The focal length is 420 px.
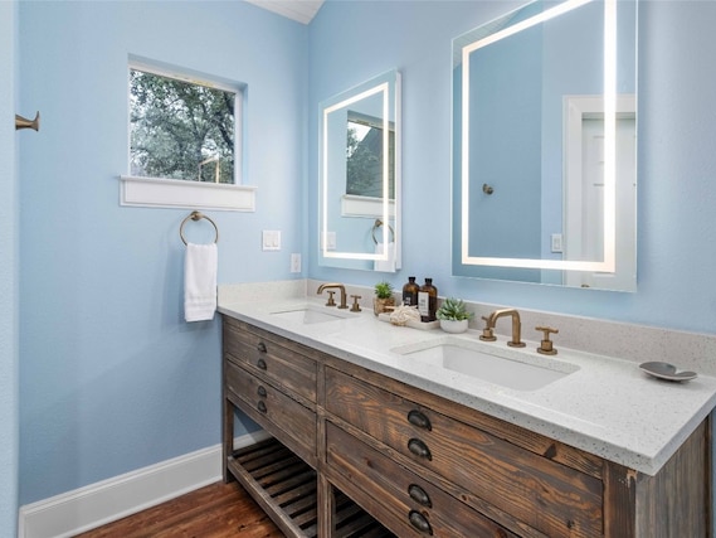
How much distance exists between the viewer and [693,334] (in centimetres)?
105

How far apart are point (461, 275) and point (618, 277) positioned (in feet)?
1.72

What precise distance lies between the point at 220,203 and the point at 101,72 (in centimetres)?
71

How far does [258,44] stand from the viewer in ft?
7.15

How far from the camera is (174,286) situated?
1.95 metres

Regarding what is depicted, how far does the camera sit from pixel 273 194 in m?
2.27

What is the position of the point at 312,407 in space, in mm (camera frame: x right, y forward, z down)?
(-155, 1432, 471)

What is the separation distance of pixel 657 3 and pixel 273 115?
1684 millimetres

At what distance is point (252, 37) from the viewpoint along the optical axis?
84.9 inches

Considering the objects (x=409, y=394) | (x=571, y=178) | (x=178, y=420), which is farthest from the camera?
(x=178, y=420)

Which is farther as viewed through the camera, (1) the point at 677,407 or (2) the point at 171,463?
(2) the point at 171,463

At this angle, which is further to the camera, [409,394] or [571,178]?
[571,178]

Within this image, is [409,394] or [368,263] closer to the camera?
[409,394]

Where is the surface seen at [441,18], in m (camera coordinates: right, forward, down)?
(0.32, 1.65, -0.97)

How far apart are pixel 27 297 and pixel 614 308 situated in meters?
2.03

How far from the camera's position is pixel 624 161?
1.16m

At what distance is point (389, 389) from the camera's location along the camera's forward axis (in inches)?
44.2

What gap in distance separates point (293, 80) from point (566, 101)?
1531 mm

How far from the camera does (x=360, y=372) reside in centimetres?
122

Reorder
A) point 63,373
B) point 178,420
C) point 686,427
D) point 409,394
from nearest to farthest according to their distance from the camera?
point 686,427
point 409,394
point 63,373
point 178,420

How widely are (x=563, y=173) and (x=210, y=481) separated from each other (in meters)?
2.05

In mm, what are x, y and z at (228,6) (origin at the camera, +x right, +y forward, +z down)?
(-640, 2064, -1290)

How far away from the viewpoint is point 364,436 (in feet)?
3.99
